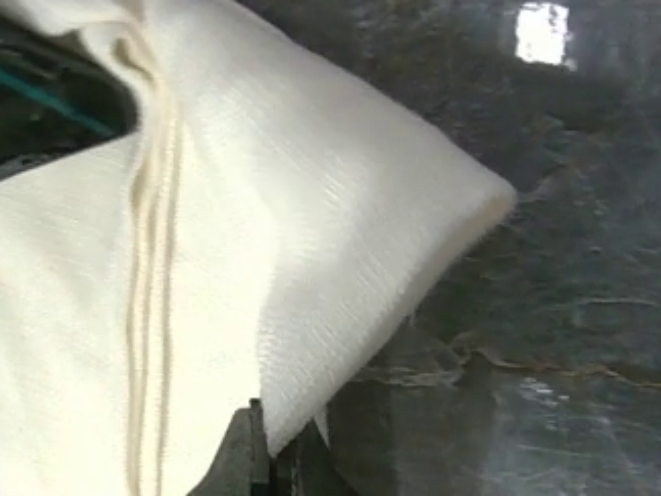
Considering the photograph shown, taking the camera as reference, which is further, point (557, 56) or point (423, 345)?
point (423, 345)

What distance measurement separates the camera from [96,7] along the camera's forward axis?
0.530 feet

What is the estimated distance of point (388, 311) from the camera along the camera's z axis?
0.124 m

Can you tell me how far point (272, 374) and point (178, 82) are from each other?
0.059 metres

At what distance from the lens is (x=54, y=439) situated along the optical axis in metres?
0.222

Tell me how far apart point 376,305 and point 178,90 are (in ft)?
0.199

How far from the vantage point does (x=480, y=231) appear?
127 mm

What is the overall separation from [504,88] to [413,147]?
2.4 cm

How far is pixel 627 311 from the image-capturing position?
0.135 metres

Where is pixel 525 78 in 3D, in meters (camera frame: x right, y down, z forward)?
(0.031, -0.027, 0.134)

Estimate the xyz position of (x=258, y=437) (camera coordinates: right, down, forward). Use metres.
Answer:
(-0.012, 0.030, 0.124)

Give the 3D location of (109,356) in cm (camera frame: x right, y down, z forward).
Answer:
(-5.7, 2.8, 20.1)

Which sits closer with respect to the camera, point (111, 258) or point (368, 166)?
point (368, 166)

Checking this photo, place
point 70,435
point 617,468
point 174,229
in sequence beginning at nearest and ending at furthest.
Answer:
point 617,468 < point 174,229 < point 70,435

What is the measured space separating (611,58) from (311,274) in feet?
0.184

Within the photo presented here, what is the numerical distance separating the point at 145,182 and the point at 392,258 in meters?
0.080

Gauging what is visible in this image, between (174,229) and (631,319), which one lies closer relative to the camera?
(631,319)

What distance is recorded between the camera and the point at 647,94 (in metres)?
0.124

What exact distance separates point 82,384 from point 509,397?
0.380 feet

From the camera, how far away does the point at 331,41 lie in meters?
0.154

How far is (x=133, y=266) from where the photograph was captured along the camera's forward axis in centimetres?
19.0

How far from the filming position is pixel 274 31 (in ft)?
0.504

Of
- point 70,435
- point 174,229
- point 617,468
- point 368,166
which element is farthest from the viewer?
point 70,435
